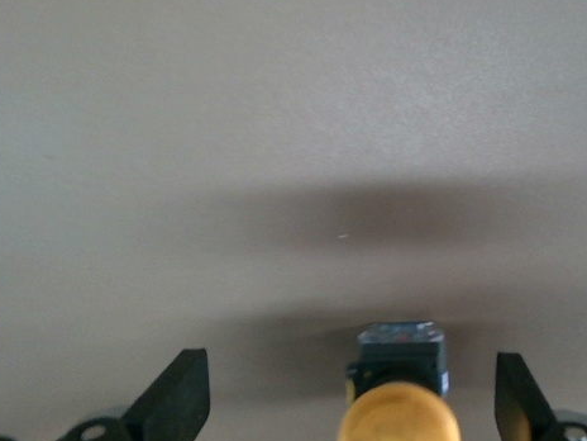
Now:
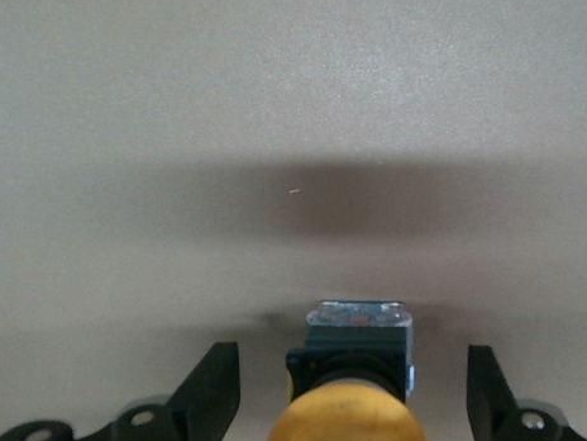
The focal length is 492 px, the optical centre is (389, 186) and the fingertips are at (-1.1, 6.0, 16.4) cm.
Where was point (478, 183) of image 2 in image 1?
[493, 202]
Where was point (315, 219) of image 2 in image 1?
[354, 233]
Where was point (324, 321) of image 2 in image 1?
[373, 339]
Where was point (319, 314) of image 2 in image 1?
[369, 334]
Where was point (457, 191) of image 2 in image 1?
[475, 209]
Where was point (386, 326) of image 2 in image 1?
[422, 342]
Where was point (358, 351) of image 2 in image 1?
[402, 362]
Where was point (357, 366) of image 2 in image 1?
[401, 372]
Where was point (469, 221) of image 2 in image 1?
[487, 234]
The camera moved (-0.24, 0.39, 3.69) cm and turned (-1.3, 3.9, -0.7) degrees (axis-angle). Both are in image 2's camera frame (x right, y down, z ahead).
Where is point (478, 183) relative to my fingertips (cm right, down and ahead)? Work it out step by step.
Same point in image 1: (493, 202)
Lens distortion: small
Corrected for the turn = (493, 202) rotated by (1.3, -3.9, 0.7) degrees = (458, 192)
Disparity in x = 458 - 478 = -20 px
Pixels from centre = 458 - 389 = 69 px
Depth = (focal length * move right - pixels from centre * move ahead) / disparity = (492 * (-0.24) - 69 * 3.69) / (-20) = (-118.08 - 254.61) / (-20) = -372.69 / (-20) = 18.6 cm
Right of the camera = (x - centre x) * depth / focal length = (478 - 389) * 18.6 / 492 = 3.4 cm
Down from the camera = (y - centre y) * depth / focal length = (183 - 186) * 18.6 / 492 = -0.1 cm
Offset = (right, down, depth) - fingertips = (3.4, -0.1, 18.6) - (-1.1, 6.0, 16.4) = (4.5, -6.1, 2.2) cm
Between the fingers? no
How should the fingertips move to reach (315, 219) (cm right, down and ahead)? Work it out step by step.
Same point in image 1: (354, 233)
Lens distortion: small
Corrected for the turn = (354, 233) rotated by (1.3, -3.9, 0.7) degrees = (320, 221)
Disparity in x = 320 - 315 = 5 px, too small to triangulate
Estimated depth ~ 18.7 cm
Right of the camera = (x - centre x) * depth / focal length = (315 - 389) * 18.7 / 492 = -2.8 cm
Down from the camera = (y - centre y) * depth / focal length = (219 - 186) * 18.7 / 492 = 1.3 cm
Offset = (right, down, depth) - fingertips = (-2.8, 1.3, 18.7) - (-1.1, 6.0, 16.4) = (-1.7, -4.7, 2.3) cm
Between the fingers? no
